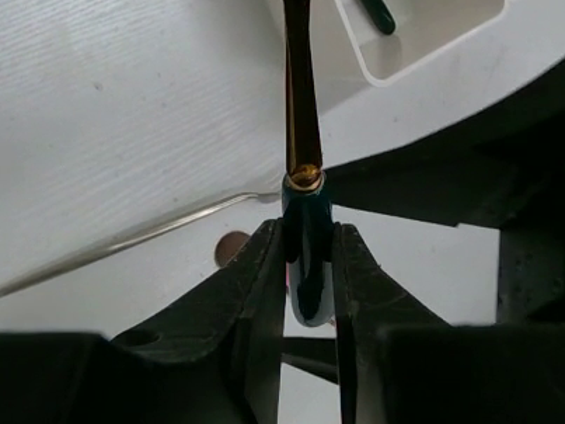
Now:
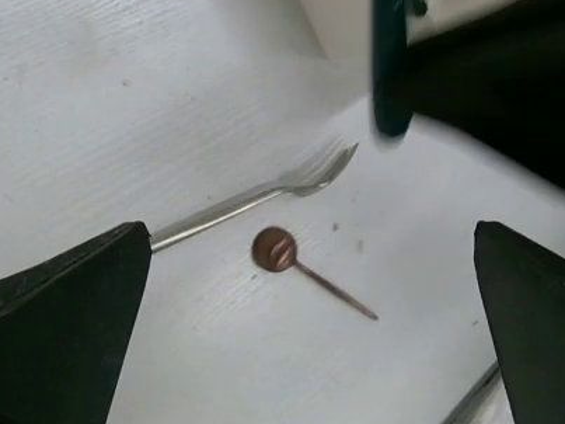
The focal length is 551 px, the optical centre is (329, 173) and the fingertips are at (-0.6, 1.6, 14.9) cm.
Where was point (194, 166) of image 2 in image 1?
[161, 169]
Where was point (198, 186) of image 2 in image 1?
[164, 188]
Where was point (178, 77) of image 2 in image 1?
[149, 83]
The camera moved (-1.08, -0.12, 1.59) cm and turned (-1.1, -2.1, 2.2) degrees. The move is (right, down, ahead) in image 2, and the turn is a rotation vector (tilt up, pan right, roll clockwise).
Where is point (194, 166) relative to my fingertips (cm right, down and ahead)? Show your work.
Match in image 1: (161, 169)
Lens distortion: small
With the camera's turn undone = (161, 169) rotated by (1.1, 2.1, -2.2) degrees = (183, 165)
Parallax in x = 183 - 194 = -11 px
Pixels from centre = 183 - 329 = -146 px
Depth = (focal length * move right - pixels from centre * move ahead) / parallax = (551 * (-1.08) - (-146) * 1.59) / (-11) = (-595.08 - (-232.14)) / (-11) = -362.94 / (-11) = 33.0 cm
Right of the camera = (x - centre x) * depth / focal length = (194 - 329) * 33.0 / 551 = -8.1 cm
Down from the camera = (y - centre y) * depth / focal length = (166 - 173) * 33.0 / 551 = -0.4 cm
Offset = (right, down, depth) - fingertips = (-8.1, -0.4, 33.0) - (-0.6, 1.6, 14.9) = (-7.5, -2.0, 18.1) cm
Between the fingers? no
